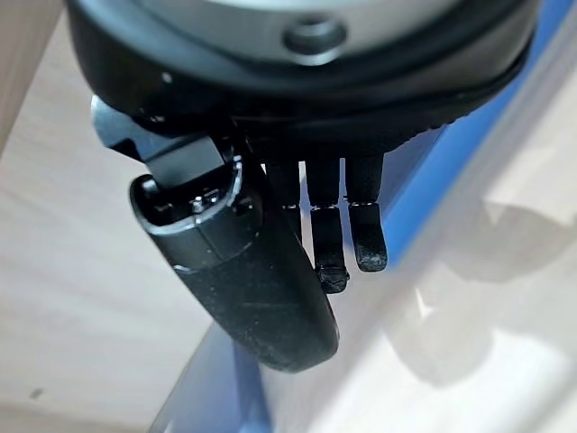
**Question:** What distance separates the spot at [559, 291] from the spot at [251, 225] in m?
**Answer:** 0.142 meters

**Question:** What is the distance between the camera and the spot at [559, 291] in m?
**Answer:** 0.118 meters

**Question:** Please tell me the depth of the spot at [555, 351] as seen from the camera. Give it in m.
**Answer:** 0.112 meters

